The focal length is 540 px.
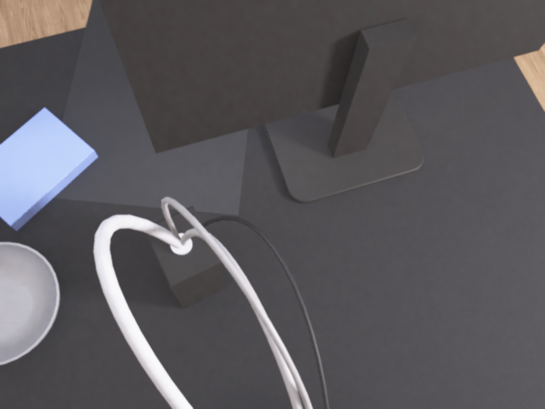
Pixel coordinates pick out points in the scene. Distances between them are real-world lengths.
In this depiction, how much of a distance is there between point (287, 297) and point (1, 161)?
1.497 feet

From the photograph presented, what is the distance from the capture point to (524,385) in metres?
0.732

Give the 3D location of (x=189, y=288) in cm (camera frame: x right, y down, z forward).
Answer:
(-10.1, 10.1, 65.7)

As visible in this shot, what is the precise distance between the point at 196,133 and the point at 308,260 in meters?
0.245

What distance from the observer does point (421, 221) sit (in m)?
0.808

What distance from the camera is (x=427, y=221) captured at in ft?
2.653

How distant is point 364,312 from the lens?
758mm

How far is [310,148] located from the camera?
2.729 feet

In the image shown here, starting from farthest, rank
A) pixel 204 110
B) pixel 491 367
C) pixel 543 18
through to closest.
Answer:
pixel 491 367, pixel 543 18, pixel 204 110

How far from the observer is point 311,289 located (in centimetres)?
76.6

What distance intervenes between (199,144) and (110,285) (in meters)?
0.435

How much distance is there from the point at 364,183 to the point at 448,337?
0.248 metres

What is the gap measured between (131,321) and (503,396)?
1.764 feet

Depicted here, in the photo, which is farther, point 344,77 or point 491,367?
point 491,367

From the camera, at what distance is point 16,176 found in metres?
0.782

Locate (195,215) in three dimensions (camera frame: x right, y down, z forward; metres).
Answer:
(-0.090, 0.012, 0.640)

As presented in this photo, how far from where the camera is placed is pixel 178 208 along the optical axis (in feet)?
1.489

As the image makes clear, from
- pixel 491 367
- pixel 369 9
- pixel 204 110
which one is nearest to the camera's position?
pixel 369 9

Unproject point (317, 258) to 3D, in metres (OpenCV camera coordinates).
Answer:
(0.064, 0.078, 0.782)

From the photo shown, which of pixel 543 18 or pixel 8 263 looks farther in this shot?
pixel 8 263

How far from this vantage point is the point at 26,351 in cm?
68.0

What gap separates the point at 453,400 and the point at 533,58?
1682mm
